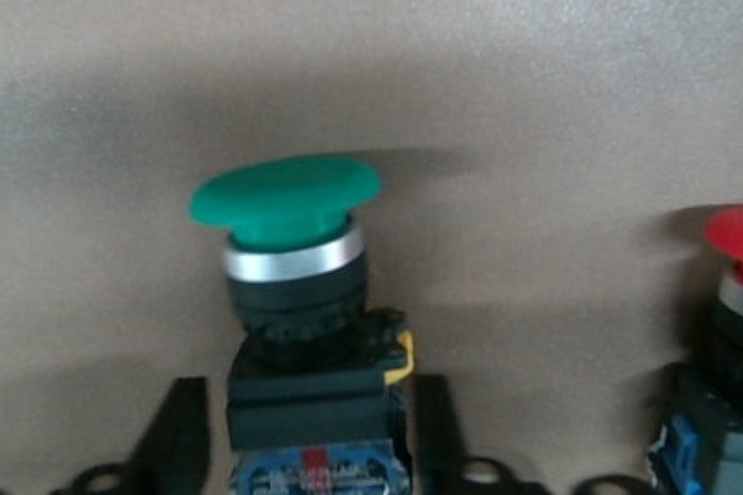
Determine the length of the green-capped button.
3.6 cm
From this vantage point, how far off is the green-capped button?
13.3 cm
